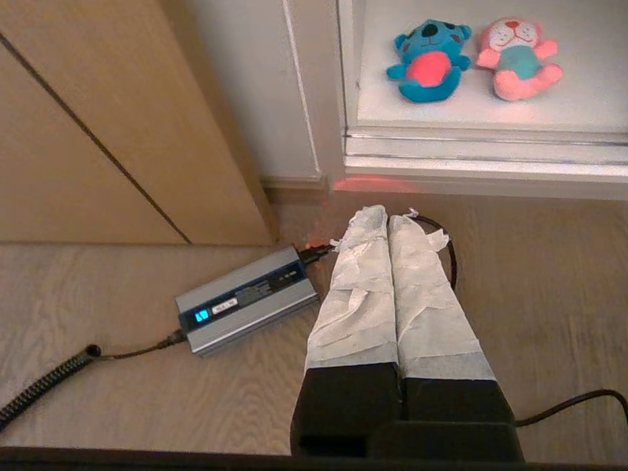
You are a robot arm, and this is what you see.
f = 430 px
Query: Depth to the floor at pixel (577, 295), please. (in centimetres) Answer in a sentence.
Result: The distance between the lens and the floor at pixel (577, 295) is 71.7cm.
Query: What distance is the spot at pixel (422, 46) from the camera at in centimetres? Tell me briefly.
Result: The spot at pixel (422, 46) sits 78.8cm from the camera.
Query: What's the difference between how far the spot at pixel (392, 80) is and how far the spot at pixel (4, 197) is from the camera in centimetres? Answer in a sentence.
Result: Behind the spot at pixel (4, 197), at a greater camera distance, sits the spot at pixel (392, 80), by 16.7cm.
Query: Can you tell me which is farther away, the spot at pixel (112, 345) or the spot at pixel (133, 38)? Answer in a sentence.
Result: In terms of distance to the camera, between the spot at pixel (112, 345) and the spot at pixel (133, 38) the larger belongs to the spot at pixel (112, 345).
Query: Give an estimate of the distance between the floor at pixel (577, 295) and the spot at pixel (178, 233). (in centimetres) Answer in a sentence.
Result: From the floor at pixel (577, 295) to the spot at pixel (178, 233) it is 71.2cm.
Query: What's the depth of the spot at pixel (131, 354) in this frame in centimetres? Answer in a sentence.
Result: The estimated depth of the spot at pixel (131, 354) from the camera is 76.1cm.
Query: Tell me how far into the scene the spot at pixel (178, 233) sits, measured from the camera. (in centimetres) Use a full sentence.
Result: The camera's distance to the spot at pixel (178, 233) comes out to 77.4cm.
